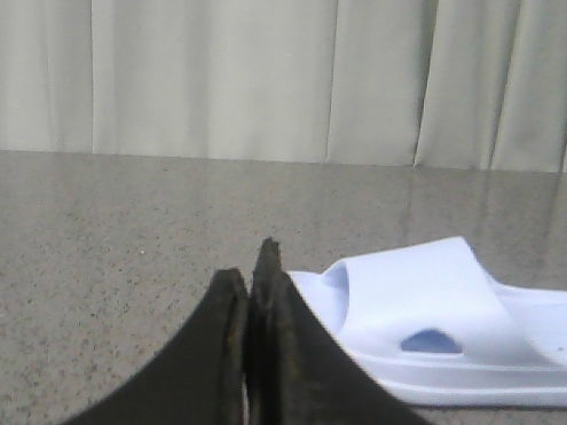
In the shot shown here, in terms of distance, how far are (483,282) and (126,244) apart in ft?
0.95

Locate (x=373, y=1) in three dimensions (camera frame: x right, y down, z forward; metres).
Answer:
(0.110, -0.258, 0.682)

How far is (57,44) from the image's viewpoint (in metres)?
0.69

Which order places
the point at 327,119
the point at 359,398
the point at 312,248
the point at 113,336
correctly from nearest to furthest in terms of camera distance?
the point at 359,398 → the point at 113,336 → the point at 312,248 → the point at 327,119

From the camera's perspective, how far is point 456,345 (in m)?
0.30

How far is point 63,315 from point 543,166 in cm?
65.3

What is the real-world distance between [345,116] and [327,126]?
0.089 feet

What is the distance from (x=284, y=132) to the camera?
0.74m

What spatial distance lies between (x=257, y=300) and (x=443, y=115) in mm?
667

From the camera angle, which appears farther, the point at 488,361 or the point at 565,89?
the point at 565,89

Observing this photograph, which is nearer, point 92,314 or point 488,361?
point 488,361

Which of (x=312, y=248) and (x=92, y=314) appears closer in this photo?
(x=92, y=314)

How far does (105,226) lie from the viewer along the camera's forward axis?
509mm

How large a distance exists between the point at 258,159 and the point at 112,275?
373 mm

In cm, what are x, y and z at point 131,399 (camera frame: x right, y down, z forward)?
(-1.9, 2.3, 7.0)

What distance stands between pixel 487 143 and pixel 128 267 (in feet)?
1.72

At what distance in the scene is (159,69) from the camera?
0.71 m

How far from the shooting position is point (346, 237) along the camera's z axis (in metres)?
0.51

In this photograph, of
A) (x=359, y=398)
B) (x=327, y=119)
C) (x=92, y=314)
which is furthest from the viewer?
(x=327, y=119)

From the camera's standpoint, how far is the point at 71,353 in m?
0.32

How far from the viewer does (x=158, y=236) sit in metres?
0.49

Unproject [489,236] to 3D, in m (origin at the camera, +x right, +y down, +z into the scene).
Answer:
(0.190, 0.022, 0.533)

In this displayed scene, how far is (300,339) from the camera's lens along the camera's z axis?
9.3 centimetres
